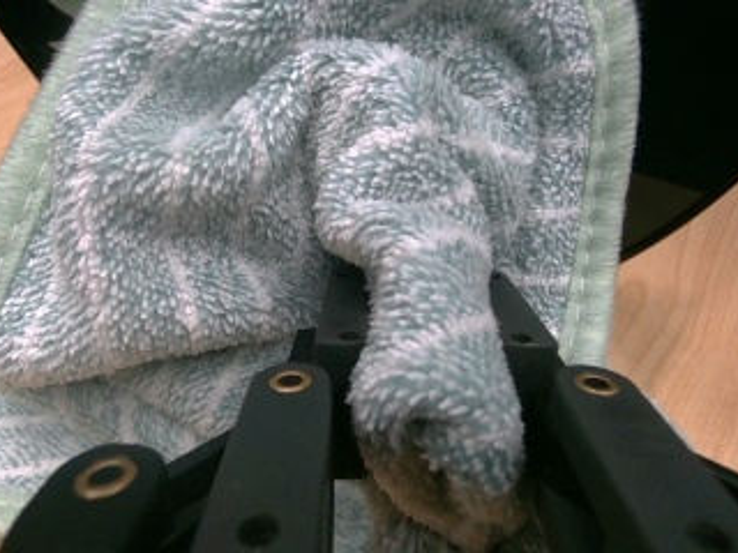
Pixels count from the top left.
i need the depth for the spot at pixel (517,194)
Give it in mm. Roughly 93 millimetres.
What's the camera depth reading for the cloth seen at (337,173), in mm? Roughly 82 millimetres.
which is nearer, the spot at pixel (591,197) or the spot at pixel (704,307) The nearer one is the spot at pixel (591,197).
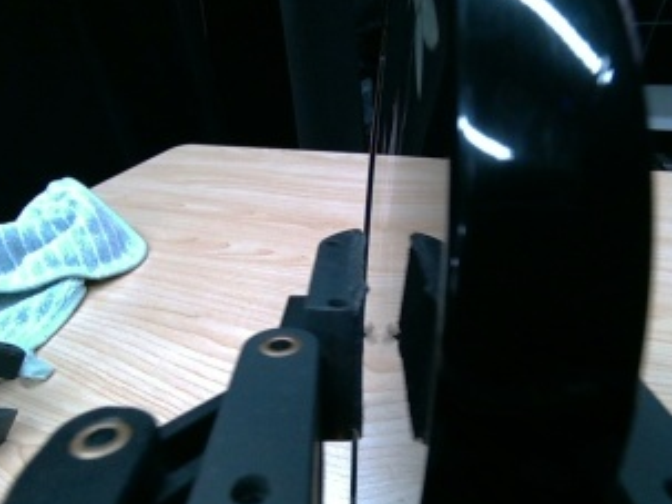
i need the depth for the shiny outer wall seen at (548,267)
Give it in mm. Roughly 45 millimetres.
What's the camera depth reading for the spot at pixel (284,389), in mm? Roughly 65 millimetres.
which is nearer, the spot at pixel (302,107) or the spot at pixel (5,216) The nearer one is the spot at pixel (5,216).
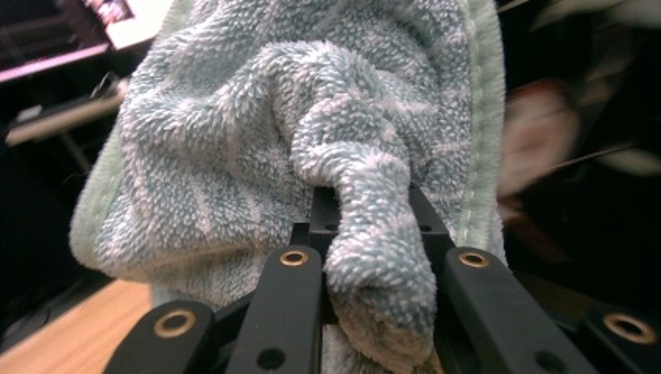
i need the depth for the spot at pixel (273,148)
Give it in mm. Roughly 98 millimetres.
What's the camera depth reading for the spot at pixel (141,27), in mm? Roughly 1451 millimetres.
which is nearer, the spot at pixel (407,342) or the spot at pixel (47,92) The nearer one is the spot at pixel (407,342).
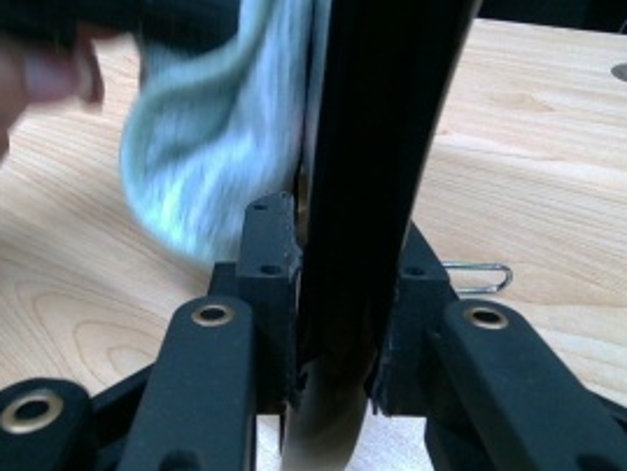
i need the depth for the cloth seen at (217,141)
Give it in mm. Roughly 165 millimetres.
What's the camera depth reading for the spot at pixel (299,350), in mm? Roughly 84 millimetres.
which is nearer, the spot at pixel (404,269) or the spot at pixel (47,329) The nearer one is the spot at pixel (404,269).
